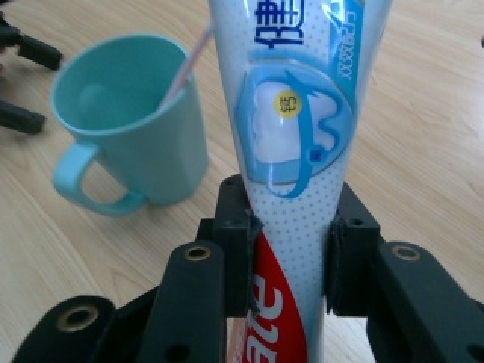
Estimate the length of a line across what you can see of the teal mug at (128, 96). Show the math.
True span ≈ 12.2 cm
Edge pixels: (127, 35), (130, 210)
Span in pixels = √((130 − 127)² + (210 − 35)²) = 175 px
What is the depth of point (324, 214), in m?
0.08
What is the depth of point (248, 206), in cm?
8.3
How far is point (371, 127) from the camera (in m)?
0.29
